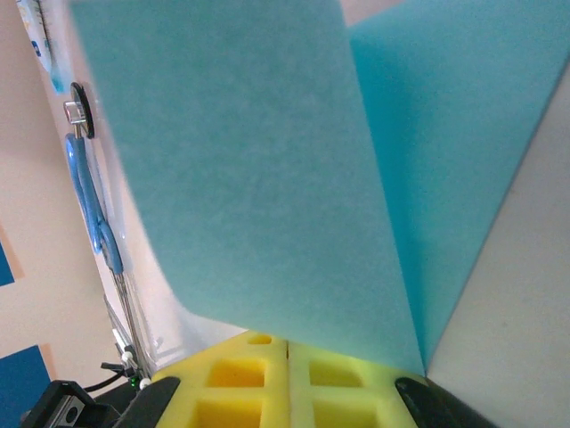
| the spot at pixel (59, 248) observed depth (inches) | 25 |
| viewer distance to the spot at pixel (16, 195) (inches) | 23 |
| lens-to-spot at pixel (378, 206) distance (inches) | 2 |
| depth of the spot at pixel (69, 179) (inches) | 25 |
